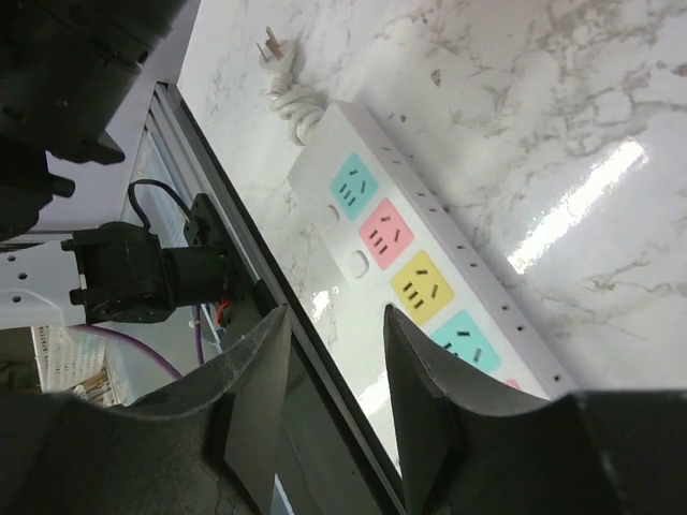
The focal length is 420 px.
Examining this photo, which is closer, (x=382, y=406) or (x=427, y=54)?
(x=427, y=54)

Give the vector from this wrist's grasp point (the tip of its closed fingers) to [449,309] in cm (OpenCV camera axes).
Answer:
(6.2, 0.7, 8.4)

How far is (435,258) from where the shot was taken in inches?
9.33

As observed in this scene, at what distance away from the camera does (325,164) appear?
29.8 cm

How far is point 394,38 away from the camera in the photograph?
0.937 ft

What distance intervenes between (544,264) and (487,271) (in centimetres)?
3.0

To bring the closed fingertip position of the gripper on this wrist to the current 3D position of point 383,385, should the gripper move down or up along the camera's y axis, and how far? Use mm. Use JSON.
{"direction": "down", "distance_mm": 74}

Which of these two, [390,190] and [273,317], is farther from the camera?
[390,190]

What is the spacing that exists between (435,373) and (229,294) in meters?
0.384

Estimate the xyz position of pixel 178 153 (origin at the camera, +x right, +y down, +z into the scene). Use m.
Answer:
(-0.214, -0.137, 0.549)

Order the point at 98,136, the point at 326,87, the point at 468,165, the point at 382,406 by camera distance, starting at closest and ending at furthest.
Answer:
the point at 98,136 < the point at 468,165 < the point at 382,406 < the point at 326,87

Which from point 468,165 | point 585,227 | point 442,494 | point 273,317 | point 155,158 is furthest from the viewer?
point 155,158

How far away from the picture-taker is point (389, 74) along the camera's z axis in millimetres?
291

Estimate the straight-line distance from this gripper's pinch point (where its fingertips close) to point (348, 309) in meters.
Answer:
0.187

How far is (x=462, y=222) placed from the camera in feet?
0.844

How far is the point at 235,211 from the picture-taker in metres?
0.455

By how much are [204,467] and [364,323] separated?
27.0cm

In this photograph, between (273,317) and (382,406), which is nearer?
(273,317)

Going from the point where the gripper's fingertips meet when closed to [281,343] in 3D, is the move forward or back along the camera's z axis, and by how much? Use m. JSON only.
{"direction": "back", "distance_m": 0.023}

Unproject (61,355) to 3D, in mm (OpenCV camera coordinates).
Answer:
(-522, 181, 775)

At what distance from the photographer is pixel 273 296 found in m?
0.416

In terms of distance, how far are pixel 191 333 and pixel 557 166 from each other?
471 mm

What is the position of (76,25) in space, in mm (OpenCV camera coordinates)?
(-98, -86, 153)

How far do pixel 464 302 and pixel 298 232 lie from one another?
7.43 inches

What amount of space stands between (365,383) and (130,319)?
0.718ft

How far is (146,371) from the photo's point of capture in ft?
2.233

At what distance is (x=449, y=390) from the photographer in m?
0.078
